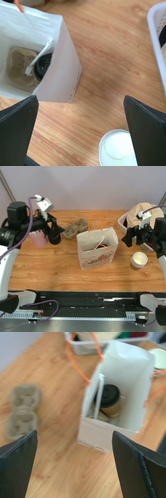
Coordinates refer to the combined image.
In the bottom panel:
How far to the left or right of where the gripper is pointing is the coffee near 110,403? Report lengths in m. Right: 0.110 m.
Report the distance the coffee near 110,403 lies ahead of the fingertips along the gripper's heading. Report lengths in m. Approx. 0.250 m.
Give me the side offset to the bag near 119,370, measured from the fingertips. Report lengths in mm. Right: 126 mm.
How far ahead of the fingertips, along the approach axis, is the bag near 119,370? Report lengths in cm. Approx. 29.7 cm.
